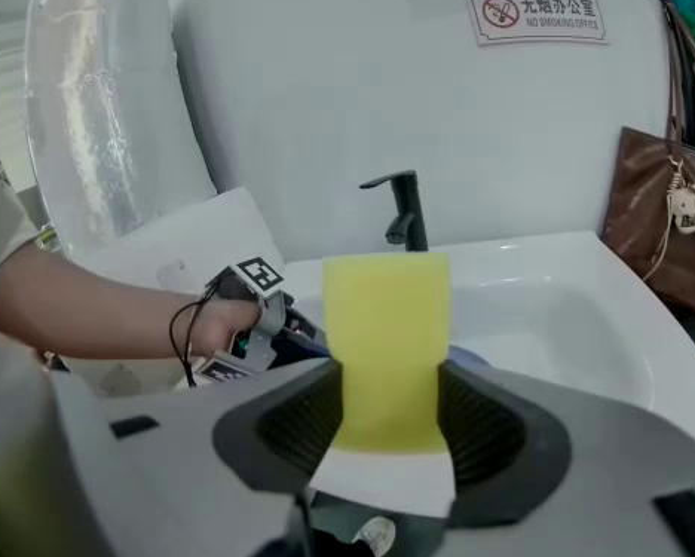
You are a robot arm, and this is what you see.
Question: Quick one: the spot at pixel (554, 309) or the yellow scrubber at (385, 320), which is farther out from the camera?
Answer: The spot at pixel (554, 309)

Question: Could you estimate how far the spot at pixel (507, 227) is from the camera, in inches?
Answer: About 14.3 in

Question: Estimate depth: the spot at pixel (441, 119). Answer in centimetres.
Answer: About 31.1 cm

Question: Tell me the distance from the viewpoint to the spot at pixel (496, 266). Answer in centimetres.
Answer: About 32.5 cm

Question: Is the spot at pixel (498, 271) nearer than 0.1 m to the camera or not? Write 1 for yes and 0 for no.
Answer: 0

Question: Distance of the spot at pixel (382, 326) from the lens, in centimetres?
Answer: About 10.7 cm

